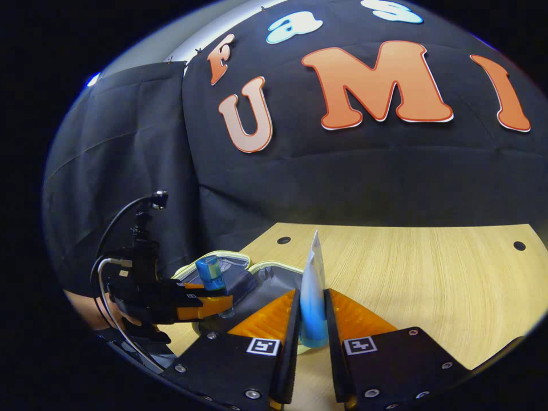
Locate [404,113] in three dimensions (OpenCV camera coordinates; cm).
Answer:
(30.6, -26.8, 31.2)

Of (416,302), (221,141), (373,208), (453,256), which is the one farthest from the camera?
(221,141)

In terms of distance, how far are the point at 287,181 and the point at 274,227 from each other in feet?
0.905

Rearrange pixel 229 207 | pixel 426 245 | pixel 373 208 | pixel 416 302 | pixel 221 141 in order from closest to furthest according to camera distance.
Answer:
pixel 416 302
pixel 426 245
pixel 373 208
pixel 221 141
pixel 229 207

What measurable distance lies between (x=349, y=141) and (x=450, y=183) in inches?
12.80

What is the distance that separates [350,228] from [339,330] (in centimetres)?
59.4

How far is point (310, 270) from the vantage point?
13.6cm

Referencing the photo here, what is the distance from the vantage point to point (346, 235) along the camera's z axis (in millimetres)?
584

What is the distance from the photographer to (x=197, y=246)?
3.056ft

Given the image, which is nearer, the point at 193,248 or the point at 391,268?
the point at 391,268

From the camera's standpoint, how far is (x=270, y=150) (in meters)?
0.628

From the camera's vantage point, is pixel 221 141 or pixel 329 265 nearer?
pixel 329 265

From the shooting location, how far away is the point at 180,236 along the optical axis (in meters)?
0.884

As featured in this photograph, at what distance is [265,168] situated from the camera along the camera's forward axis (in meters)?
0.684

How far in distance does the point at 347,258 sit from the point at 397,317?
253 mm

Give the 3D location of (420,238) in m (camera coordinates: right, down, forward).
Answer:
(0.436, 0.115, 0.412)

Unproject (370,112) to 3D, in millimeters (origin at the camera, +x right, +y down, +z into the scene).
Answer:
(235, -281, 366)

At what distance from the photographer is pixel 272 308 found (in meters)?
0.110

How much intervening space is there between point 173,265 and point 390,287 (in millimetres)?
1150

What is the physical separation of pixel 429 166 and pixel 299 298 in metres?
0.488

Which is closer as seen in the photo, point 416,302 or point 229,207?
point 416,302

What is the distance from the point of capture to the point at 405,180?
0.410 m

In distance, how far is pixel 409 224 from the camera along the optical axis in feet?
1.526
